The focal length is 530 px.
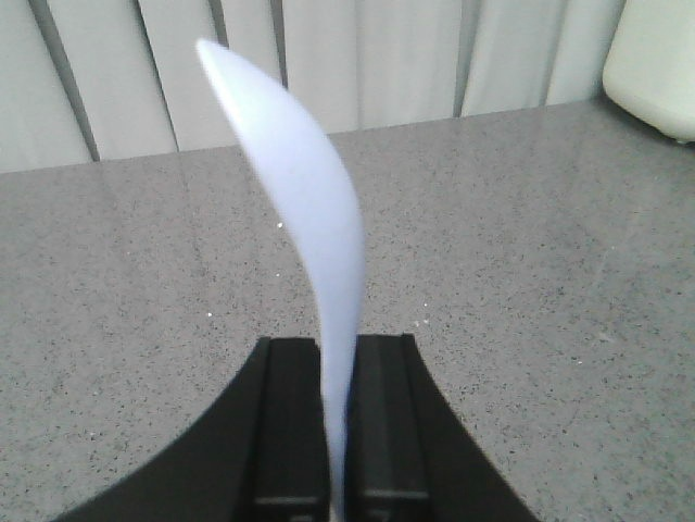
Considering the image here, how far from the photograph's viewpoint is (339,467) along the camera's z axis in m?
0.089

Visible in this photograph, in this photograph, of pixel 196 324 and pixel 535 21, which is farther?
pixel 535 21

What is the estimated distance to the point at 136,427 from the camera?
0.376 m

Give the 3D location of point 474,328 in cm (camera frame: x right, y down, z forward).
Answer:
(11.2, 7.4, 43.7)

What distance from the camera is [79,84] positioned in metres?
0.605

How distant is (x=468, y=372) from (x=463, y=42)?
0.444m

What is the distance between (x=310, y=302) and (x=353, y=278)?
1.216 ft

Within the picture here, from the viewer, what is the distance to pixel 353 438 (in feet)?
0.272

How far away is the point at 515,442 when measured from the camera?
0.359 metres

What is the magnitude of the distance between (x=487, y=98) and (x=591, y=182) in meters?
0.193

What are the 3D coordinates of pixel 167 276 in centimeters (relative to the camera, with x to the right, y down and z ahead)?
(-15.4, 3.6, 49.6)

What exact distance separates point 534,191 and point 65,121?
1.765 ft

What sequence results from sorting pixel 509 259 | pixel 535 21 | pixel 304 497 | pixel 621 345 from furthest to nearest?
pixel 535 21 > pixel 509 259 > pixel 621 345 > pixel 304 497

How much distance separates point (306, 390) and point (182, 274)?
426mm

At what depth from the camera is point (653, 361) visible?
0.407m

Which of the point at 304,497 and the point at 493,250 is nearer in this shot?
the point at 304,497

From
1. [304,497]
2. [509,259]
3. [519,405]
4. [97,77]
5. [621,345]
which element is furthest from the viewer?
[97,77]

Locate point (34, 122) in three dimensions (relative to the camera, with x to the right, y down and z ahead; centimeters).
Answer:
(-34.5, -13.2, 62.2)

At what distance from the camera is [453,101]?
2.359 ft

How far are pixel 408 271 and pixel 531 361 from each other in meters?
0.131

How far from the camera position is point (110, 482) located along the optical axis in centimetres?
34.5

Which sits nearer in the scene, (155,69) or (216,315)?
(216,315)

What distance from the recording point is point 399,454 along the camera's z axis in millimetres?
79
